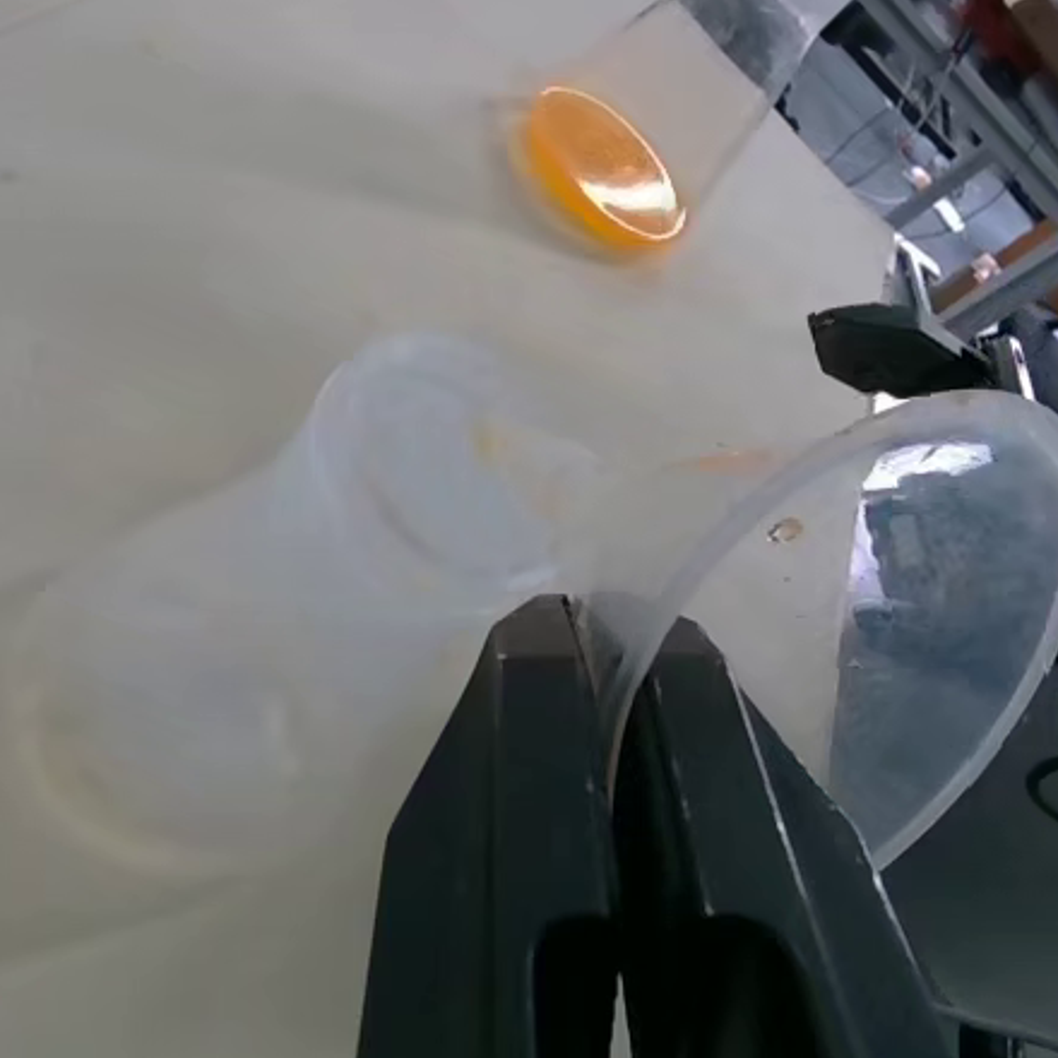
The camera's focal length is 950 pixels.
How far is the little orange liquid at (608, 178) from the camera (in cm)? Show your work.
Physical size ≈ 9.0 cm
Edge pixels: (533, 104), (668, 238)
Size in the image = √((668 − 533)² + (238 − 104)²) = 190 px
Depth = focal length × physical size ÷ size in the image = 950 × 9.0 ÷ 190 = 45.0 cm
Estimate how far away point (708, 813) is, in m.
0.064
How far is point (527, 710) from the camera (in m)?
0.071
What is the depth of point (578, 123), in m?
0.467
